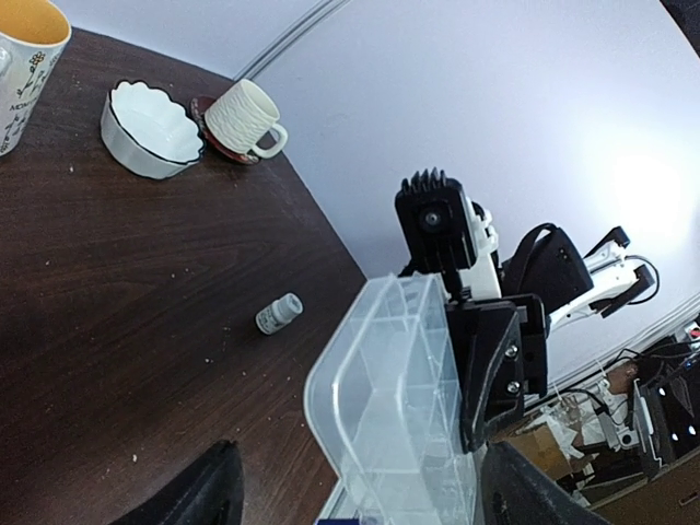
Seen from the camera, of the point at <183, 186> and the point at <428, 217> the further one is the point at <183, 186>.
Going straight from the point at <183, 186> to the point at <139, 384> covers 26.3 cm.
From the camera, the point at <650, 61> is more distant than the point at <139, 384> by 29.5 cm.
The photo places the point at <551, 339> at a depth of 72.1 cm.
The range from the camera to the point at <281, 287> is 48.4 cm.
The point at <171, 179> appears at a camera distance of 39.8 cm.
